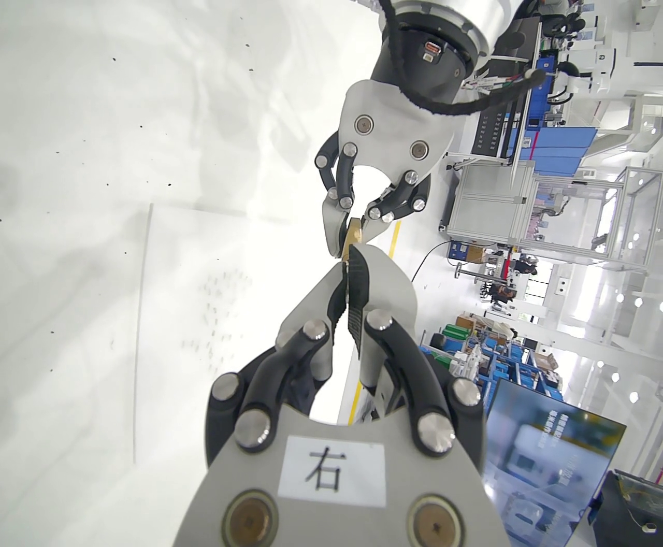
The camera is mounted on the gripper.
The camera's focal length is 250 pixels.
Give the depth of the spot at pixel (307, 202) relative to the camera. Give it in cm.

Somewhere near 37.3 cm.

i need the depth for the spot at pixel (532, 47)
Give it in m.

About 2.485 m from the camera.

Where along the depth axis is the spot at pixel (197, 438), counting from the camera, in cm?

Approximately 31.6 cm.

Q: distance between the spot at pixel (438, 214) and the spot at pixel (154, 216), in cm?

I'd say 310.8 cm.

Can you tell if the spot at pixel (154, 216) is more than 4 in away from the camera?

yes

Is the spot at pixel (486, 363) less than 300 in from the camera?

yes

